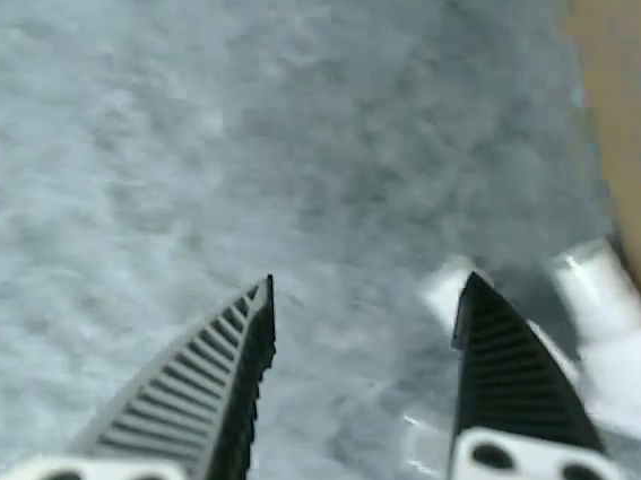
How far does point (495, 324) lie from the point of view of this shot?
Point (495, 324) sits 10.8cm from the camera.

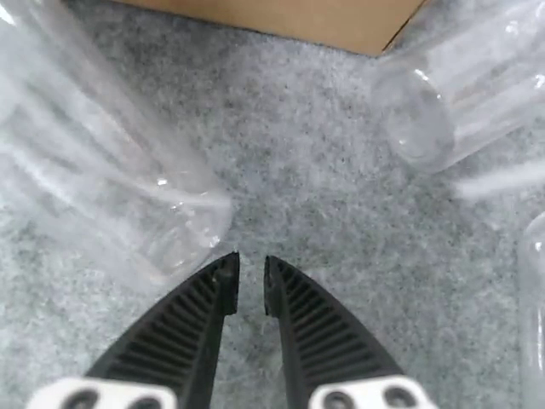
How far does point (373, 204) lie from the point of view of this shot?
Point (373, 204) sits 17.9cm from the camera.

